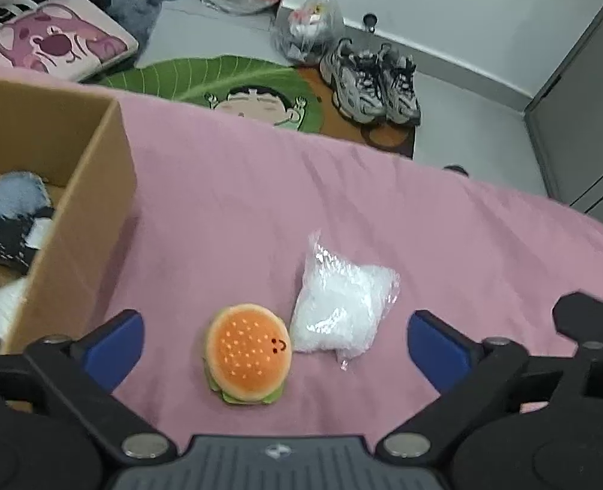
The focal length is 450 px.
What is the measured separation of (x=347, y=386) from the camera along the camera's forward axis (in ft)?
0.903

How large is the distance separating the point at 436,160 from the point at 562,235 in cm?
75.6

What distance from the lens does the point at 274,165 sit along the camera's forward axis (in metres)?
0.345

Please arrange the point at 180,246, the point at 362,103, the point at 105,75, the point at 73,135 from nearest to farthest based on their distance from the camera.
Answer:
the point at 73,135, the point at 180,246, the point at 105,75, the point at 362,103

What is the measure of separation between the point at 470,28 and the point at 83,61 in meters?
1.084

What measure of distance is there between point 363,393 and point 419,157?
929mm

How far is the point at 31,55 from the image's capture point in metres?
0.762

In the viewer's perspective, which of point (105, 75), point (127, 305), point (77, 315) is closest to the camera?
point (77, 315)

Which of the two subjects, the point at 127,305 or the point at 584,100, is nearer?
the point at 127,305

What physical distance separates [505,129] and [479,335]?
1203 mm

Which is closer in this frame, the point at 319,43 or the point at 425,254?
the point at 425,254

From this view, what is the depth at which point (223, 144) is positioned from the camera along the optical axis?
0.342m

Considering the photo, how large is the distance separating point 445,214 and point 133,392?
280 millimetres

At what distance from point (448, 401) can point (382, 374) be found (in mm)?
219

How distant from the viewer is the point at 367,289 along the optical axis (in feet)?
0.920

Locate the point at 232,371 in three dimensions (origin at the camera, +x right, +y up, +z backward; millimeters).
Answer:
(-38, -71, -239)

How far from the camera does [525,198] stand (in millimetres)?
416

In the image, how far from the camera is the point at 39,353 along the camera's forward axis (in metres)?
0.084

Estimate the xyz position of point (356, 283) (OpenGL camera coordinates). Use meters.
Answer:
(0.035, -0.024, -0.279)

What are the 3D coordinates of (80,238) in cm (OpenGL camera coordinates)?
(-10.5, 0.2, -19.4)

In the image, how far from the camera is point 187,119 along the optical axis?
1.131ft

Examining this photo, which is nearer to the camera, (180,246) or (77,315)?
(77,315)

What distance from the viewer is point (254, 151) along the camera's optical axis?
0.348 meters
